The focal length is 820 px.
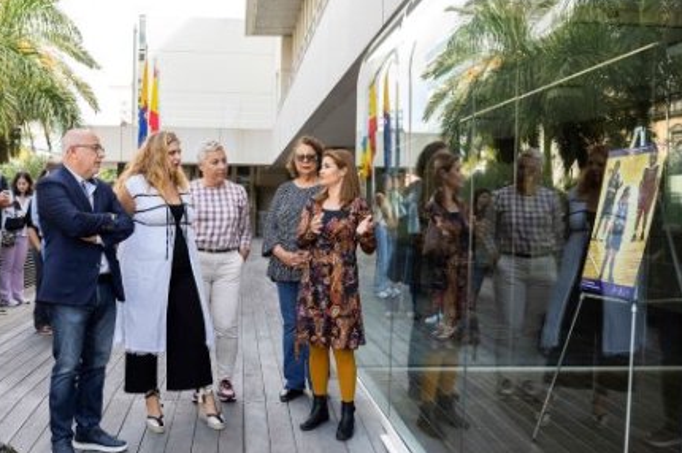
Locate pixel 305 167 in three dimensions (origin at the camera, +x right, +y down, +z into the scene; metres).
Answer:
(-0.24, -0.39, 5.46)

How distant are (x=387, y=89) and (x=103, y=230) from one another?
2.59 m

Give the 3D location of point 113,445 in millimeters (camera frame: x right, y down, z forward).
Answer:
(-1279, 1234, 4525)

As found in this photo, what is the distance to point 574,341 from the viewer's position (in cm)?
278

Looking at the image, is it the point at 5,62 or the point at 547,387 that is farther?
the point at 5,62

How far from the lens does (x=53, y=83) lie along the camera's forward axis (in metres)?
18.0

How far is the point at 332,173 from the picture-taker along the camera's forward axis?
191 inches

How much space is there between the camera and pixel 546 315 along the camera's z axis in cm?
295

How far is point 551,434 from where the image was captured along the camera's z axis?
296 cm

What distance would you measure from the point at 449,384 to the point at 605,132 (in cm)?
192

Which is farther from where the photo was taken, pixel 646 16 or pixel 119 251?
pixel 119 251

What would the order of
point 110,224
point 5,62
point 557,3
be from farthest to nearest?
point 5,62 → point 110,224 → point 557,3

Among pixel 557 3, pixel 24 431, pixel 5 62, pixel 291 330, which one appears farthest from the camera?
pixel 5 62

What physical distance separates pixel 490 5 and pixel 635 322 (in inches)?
65.8

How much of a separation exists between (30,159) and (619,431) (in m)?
36.2

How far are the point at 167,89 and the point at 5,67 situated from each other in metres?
20.3

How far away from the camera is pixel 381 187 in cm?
609

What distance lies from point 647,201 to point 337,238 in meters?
2.71

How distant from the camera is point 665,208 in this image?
2.12 metres

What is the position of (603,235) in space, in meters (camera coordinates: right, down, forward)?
(0.79, 0.03, 2.49)

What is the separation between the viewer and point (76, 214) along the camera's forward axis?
405cm

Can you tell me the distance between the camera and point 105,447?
452cm

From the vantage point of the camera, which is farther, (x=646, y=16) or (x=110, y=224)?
(x=110, y=224)
